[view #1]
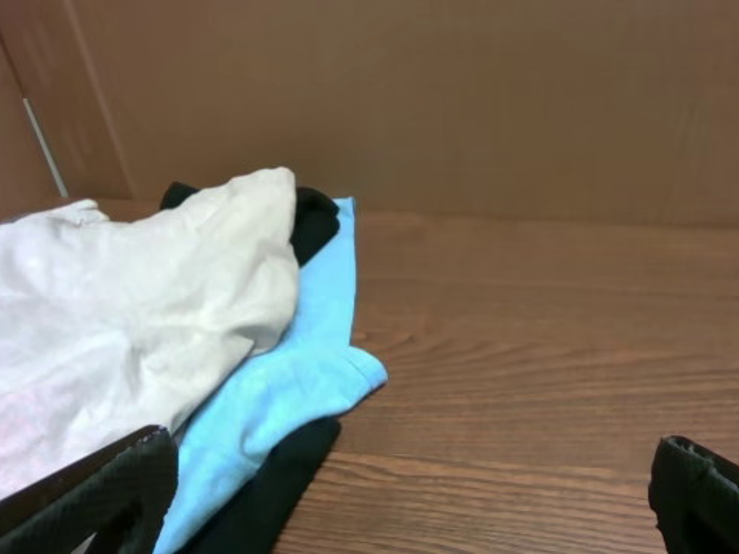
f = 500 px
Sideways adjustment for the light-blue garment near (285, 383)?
8.4 cm left
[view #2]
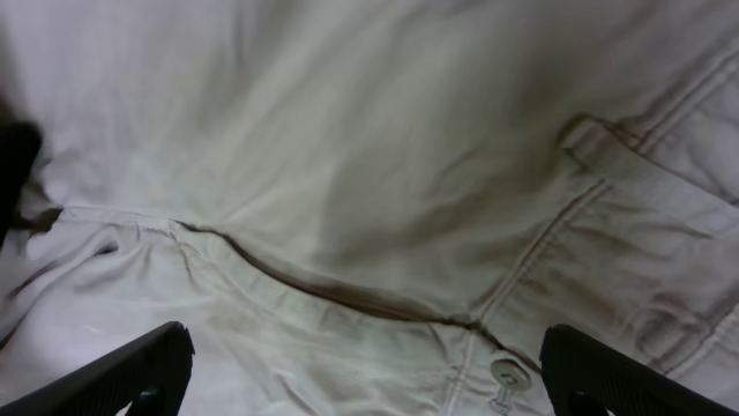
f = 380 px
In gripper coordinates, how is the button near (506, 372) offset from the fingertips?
6.4 cm right; 6.8 cm down; 5.2 cm forward
